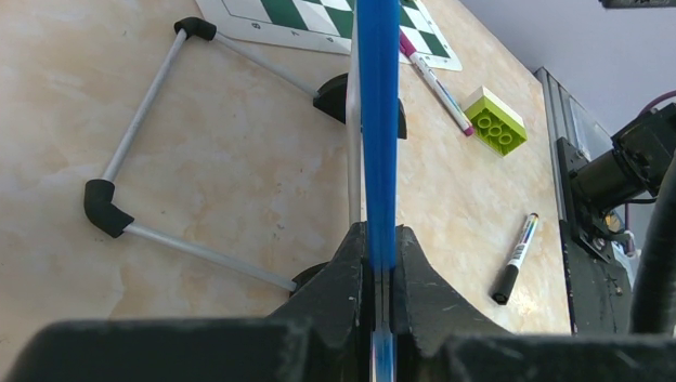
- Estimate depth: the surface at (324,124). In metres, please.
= 0.329
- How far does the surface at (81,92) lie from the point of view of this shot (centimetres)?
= 23.1
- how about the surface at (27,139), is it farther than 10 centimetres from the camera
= Yes.
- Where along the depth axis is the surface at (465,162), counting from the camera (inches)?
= 16.8
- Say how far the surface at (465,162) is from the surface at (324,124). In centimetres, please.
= 16.1
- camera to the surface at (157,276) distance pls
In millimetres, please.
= 206
